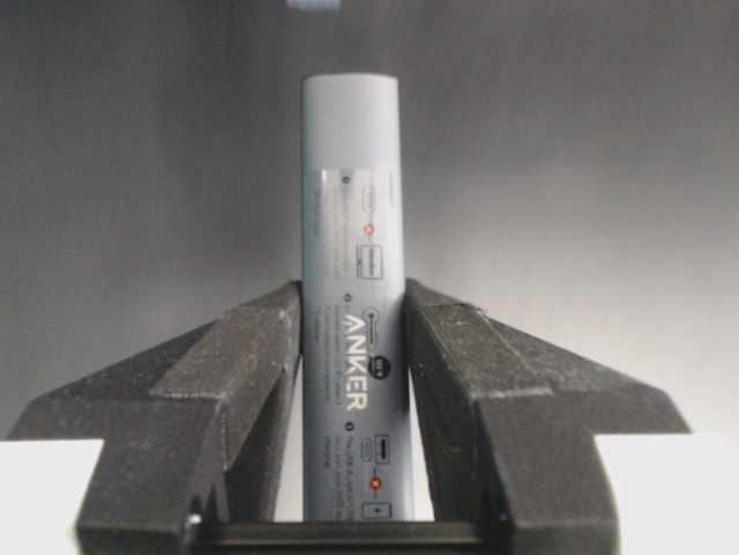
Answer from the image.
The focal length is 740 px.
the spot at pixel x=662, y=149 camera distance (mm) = 303
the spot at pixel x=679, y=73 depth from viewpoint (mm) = 299
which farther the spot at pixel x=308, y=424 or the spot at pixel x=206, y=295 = spot at pixel x=206, y=295
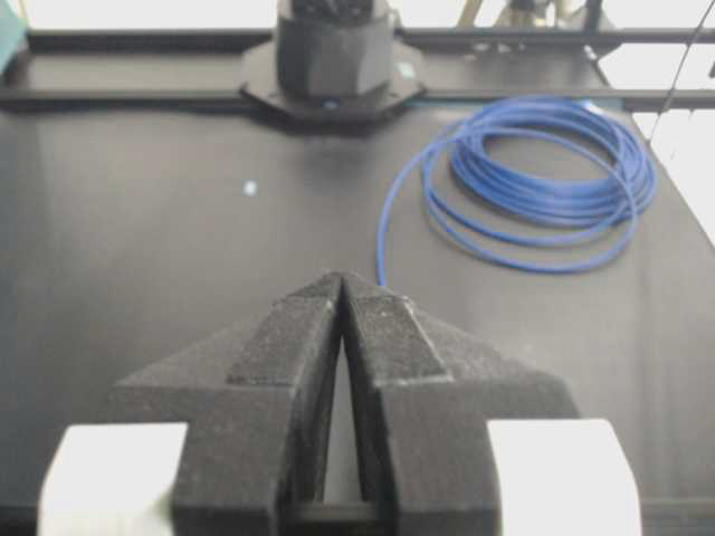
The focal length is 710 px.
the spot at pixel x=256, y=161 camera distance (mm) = 704
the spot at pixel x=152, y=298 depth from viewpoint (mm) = 531
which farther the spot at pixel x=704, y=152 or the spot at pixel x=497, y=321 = spot at pixel x=704, y=152
